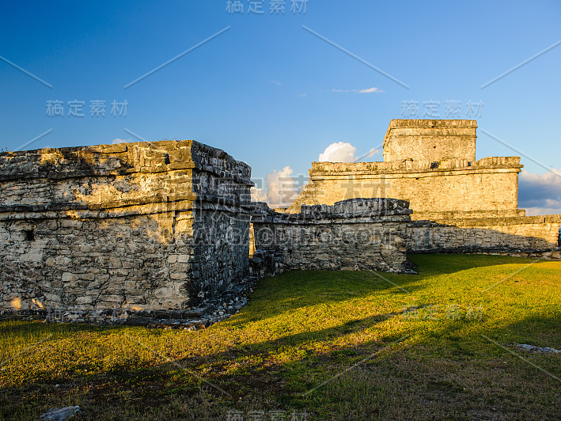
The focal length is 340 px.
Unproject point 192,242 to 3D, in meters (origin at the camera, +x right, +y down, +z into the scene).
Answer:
(-1.68, 0.61, 6.40)

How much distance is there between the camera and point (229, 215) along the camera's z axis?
27.4ft

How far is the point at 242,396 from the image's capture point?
12.1ft

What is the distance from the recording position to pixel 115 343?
5.28m

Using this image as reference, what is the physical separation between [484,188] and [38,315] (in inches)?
862

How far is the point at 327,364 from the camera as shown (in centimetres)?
449

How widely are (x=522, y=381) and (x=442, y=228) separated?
580 inches

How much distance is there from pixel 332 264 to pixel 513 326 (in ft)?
21.5

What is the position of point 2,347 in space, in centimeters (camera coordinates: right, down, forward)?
(-432, 214, 510)

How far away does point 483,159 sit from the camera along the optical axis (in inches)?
798

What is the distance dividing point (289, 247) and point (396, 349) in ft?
25.3

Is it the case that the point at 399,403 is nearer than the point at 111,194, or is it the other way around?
the point at 399,403

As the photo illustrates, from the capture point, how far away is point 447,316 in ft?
21.4

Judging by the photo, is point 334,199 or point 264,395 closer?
point 264,395

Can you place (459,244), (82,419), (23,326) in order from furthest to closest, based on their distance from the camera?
1. (459,244)
2. (23,326)
3. (82,419)

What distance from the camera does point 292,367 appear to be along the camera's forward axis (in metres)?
4.41

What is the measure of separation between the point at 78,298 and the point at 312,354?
195 inches

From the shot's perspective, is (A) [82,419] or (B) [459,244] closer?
(A) [82,419]

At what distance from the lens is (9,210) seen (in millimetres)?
6987

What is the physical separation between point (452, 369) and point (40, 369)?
17.3 feet

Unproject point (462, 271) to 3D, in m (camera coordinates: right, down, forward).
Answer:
(6.15, 2.08, 11.75)

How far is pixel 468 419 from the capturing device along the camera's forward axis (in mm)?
3267

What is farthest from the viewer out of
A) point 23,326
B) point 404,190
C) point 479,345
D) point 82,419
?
point 404,190
